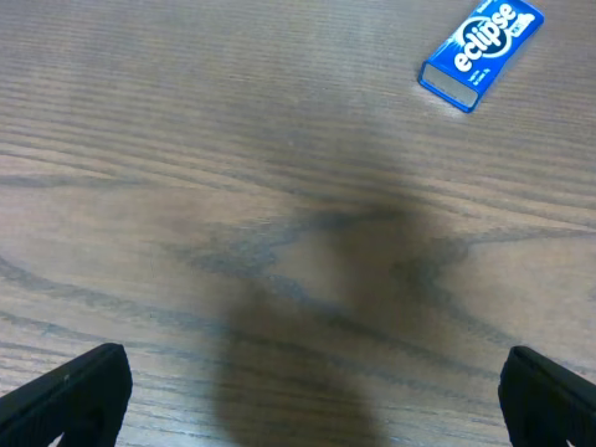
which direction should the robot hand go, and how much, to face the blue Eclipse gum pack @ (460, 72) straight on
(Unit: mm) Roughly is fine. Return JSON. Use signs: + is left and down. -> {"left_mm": -83, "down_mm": -50}
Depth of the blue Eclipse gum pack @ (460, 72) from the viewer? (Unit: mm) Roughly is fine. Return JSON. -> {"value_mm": 226}
